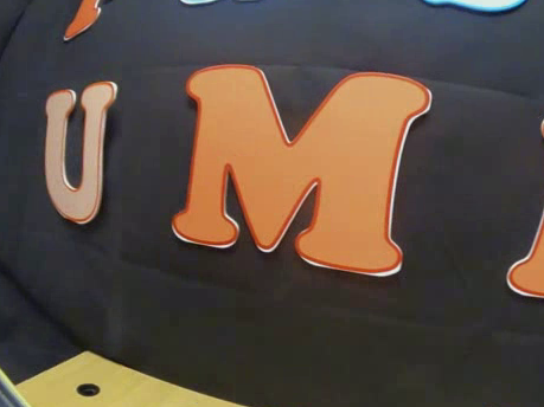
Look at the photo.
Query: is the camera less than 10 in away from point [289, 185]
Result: no
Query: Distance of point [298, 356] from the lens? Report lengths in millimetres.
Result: 565 mm
